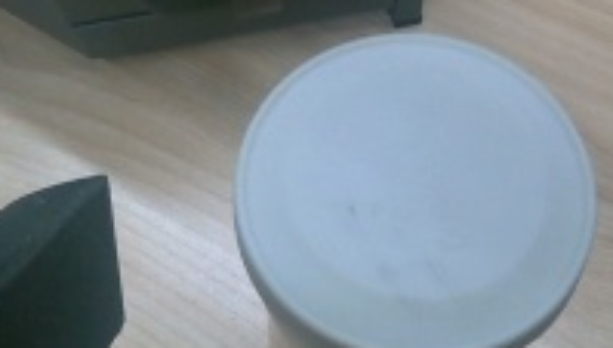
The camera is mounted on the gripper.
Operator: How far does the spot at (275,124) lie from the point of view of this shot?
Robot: Approximately 103 mm.
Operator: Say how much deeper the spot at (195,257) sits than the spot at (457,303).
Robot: Approximately 144 mm.
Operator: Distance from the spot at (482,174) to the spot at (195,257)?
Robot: Approximately 153 mm.
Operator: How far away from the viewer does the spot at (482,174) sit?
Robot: Approximately 97 mm.
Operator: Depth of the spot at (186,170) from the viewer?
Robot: Approximately 248 mm.
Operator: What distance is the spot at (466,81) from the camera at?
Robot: Approximately 105 mm.
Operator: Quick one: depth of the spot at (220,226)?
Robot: Approximately 238 mm.
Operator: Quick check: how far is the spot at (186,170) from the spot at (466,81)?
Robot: Approximately 159 mm.
